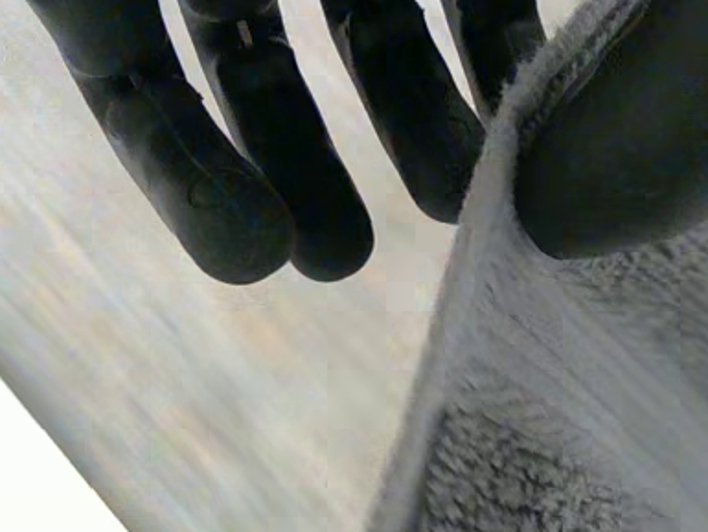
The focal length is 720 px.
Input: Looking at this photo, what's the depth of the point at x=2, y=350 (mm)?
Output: Approx. 592 mm.
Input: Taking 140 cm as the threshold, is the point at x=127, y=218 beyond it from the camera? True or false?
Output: False.
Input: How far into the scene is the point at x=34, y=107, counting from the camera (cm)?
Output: Approx. 60.5 cm.
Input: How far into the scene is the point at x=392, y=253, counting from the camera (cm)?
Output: Approx. 55.7 cm.
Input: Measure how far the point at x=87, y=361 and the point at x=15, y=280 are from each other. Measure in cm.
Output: Approx. 8.5 cm.
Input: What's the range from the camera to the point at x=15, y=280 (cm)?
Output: Approx. 59.5 cm.
